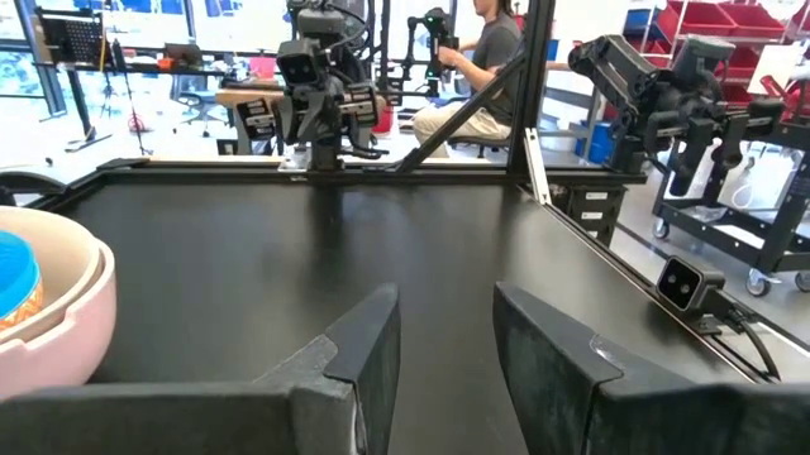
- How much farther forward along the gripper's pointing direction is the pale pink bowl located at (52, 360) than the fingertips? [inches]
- 3.6 inches from the fingertips.
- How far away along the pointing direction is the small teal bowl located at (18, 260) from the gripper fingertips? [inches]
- The small teal bowl located at (18, 260): 5.8 inches.
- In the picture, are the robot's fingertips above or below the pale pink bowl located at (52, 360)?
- In the picture, the robot's fingertips are above the pale pink bowl located at (52, 360).
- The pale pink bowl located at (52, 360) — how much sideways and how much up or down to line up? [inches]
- Jog 8.3 inches to the left and 3.5 inches down.
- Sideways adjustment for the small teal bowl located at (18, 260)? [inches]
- 10.5 inches to the left or so.
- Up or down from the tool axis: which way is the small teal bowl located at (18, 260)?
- For pointing at the small teal bowl located at (18, 260), the required vertical shift in the gripper's own frame is down.
